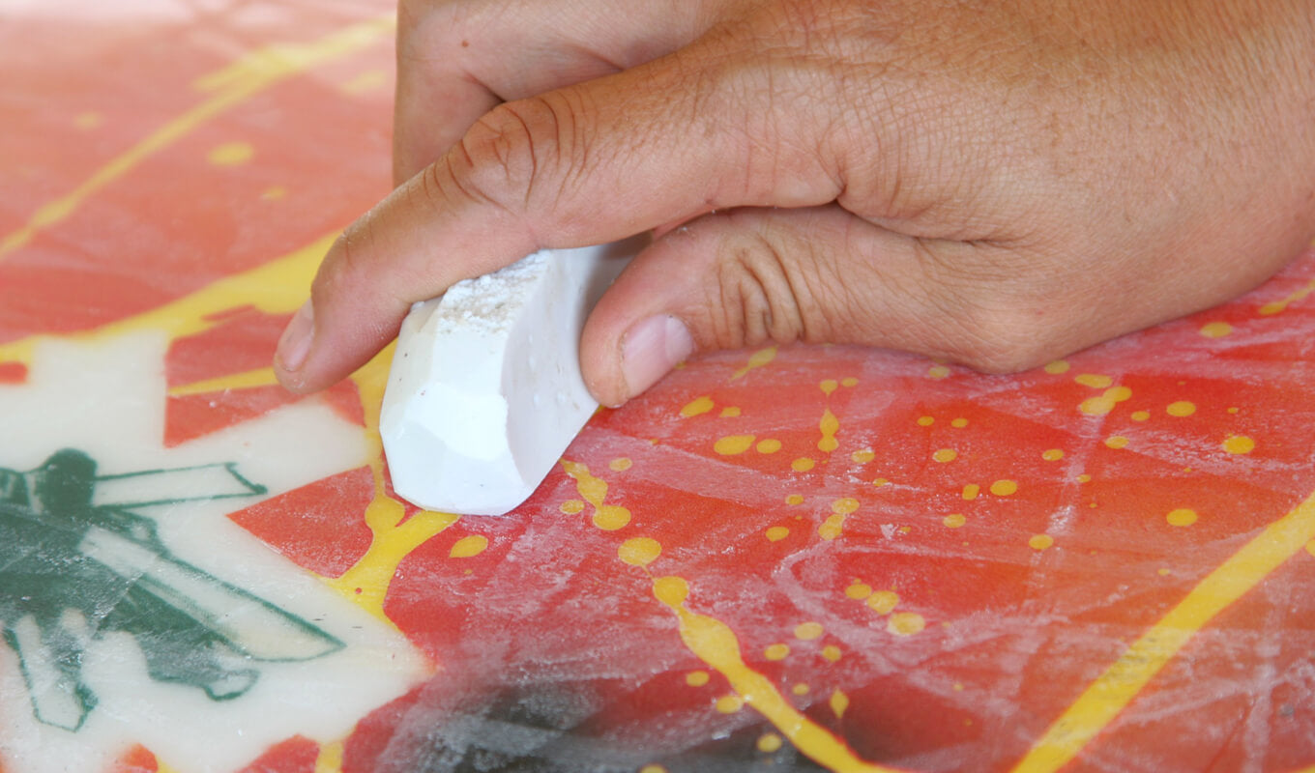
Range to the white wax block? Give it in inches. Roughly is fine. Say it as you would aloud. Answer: Ten inches.
